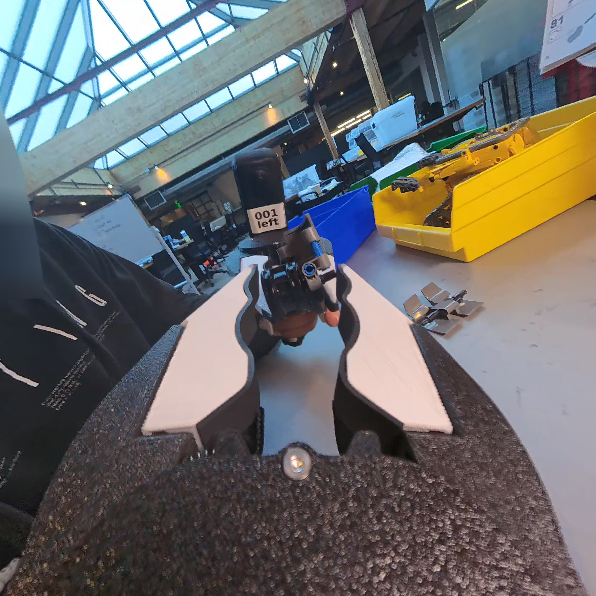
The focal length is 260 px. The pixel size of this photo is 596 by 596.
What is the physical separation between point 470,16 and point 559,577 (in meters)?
6.583

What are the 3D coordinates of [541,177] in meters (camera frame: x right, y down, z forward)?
(0.287, -0.142, 0.305)

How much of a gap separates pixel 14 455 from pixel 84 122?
604.7 cm

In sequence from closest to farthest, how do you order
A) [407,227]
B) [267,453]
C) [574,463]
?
[574,463], [267,453], [407,227]

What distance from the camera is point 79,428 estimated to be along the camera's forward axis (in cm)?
20.2

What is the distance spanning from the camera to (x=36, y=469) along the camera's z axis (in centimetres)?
17.3

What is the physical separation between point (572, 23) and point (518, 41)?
5404mm

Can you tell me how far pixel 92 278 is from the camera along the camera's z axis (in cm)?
30.8

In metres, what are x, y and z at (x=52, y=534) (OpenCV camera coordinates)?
(-0.042, 0.041, 0.047)

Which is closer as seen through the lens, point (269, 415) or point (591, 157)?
point (269, 415)

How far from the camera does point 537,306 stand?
0.754ft

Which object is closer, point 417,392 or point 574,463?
point 417,392

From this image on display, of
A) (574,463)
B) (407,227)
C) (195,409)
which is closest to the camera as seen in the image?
(195,409)

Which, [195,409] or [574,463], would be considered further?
[574,463]

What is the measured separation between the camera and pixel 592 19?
253 millimetres

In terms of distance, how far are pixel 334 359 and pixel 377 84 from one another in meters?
5.922

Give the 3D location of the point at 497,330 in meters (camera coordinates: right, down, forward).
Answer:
(0.173, 0.028, 0.228)

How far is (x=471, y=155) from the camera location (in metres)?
0.350

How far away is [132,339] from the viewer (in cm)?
30.4

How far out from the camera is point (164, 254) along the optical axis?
2.960 metres

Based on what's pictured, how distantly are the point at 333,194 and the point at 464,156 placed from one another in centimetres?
208.3

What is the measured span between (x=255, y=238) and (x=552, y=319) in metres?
0.275

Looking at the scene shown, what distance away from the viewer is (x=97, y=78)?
472.3cm
